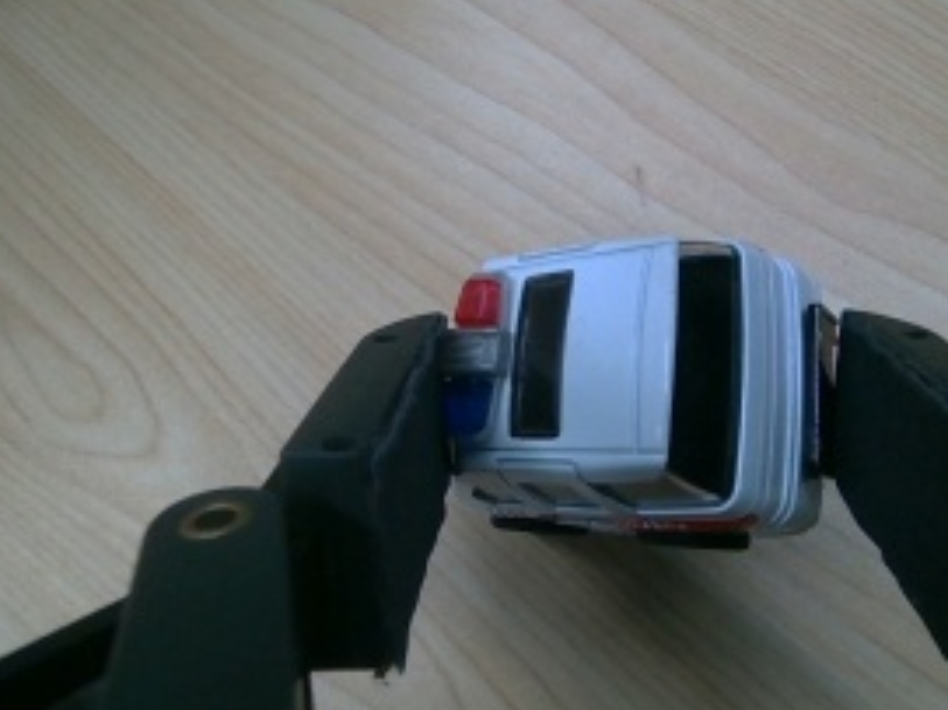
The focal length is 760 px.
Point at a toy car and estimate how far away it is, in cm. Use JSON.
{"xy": [634, 348], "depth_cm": 8.5}
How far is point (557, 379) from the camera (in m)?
0.088
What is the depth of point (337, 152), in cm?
16.4
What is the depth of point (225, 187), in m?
0.161
